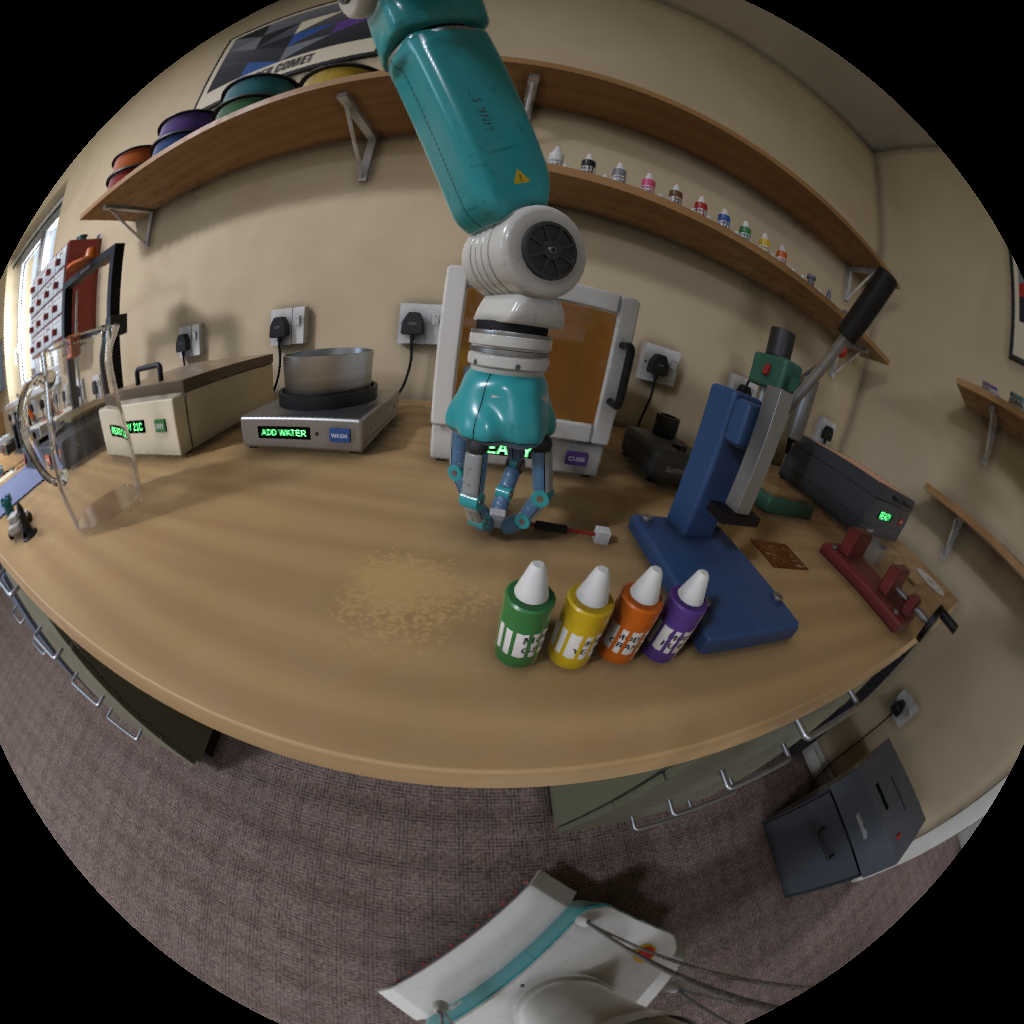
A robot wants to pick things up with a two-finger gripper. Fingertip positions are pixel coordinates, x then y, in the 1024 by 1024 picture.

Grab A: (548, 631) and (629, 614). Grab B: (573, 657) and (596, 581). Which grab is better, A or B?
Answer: B

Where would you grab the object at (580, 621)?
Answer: [[564, 570], [593, 666]]

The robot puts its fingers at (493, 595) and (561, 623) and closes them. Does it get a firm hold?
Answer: Yes

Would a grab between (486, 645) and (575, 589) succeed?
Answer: No

